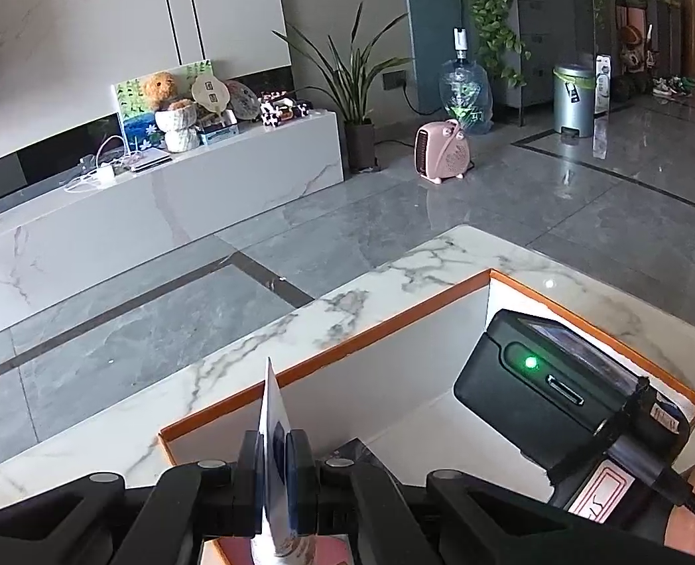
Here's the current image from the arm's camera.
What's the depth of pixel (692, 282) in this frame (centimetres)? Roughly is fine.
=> about 125cm
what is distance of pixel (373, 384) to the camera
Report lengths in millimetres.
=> about 366mm
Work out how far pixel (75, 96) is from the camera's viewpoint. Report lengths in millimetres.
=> about 1415mm
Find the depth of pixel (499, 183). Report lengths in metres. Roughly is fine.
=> about 1.91m
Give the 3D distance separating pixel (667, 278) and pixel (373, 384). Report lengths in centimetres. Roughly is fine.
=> about 133cm
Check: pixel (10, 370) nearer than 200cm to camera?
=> yes
